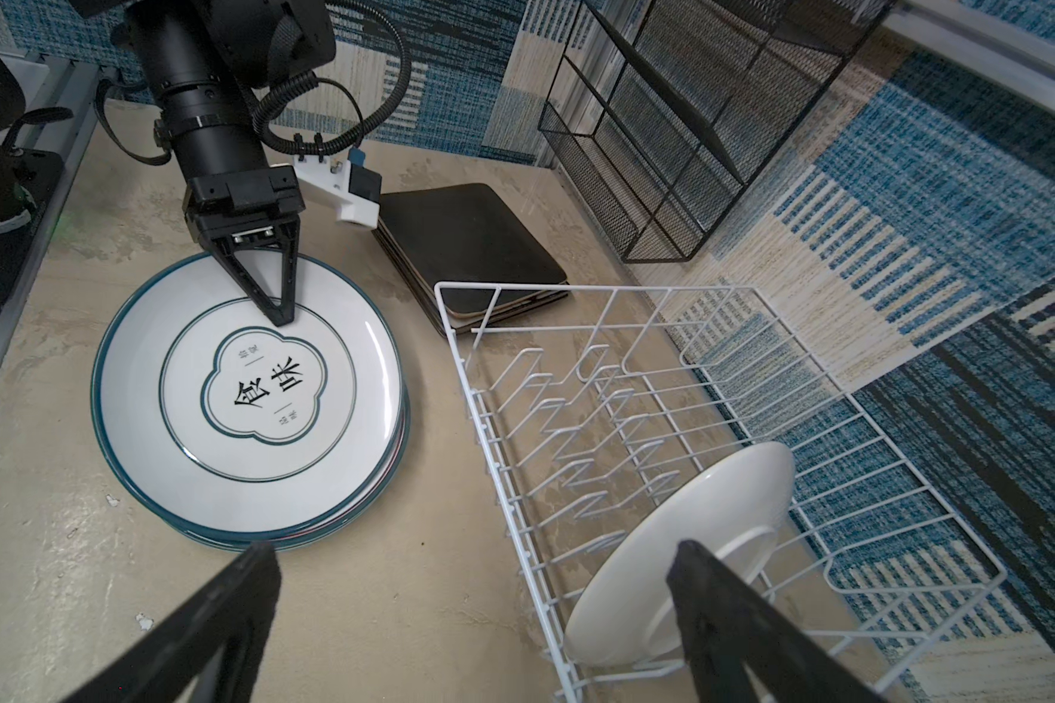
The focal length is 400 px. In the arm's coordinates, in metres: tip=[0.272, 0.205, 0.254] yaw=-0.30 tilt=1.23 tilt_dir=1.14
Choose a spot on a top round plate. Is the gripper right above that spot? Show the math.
Top round plate: pixel (255, 390)
Going straight down, the gripper lands at: (347, 678)
Gap right in the image: about -0.108 m
Gap up in the image: about 0.163 m
Image right, in the arm's axes = (cos(yaw), sin(yaw)) = (cos(-0.30), sin(-0.30)) = (0.955, -0.296)
Image up, in the arm's axes = (-sin(yaw), cos(yaw)) = (0.296, 0.955)
Move = gap right * image right + gap up * image up = -0.108 * (0.955, -0.296) + 0.163 * (0.296, 0.955) = (-0.055, 0.188) m
Target = tip + move = (0.272, 0.205) + (-0.055, 0.188) = (0.217, 0.393) m
Distance to move = sqrt((-0.055)^2 + 0.188^2) = 0.196 m
Lined up (within 0.02 m)? 0.196 >= 0.02, so no
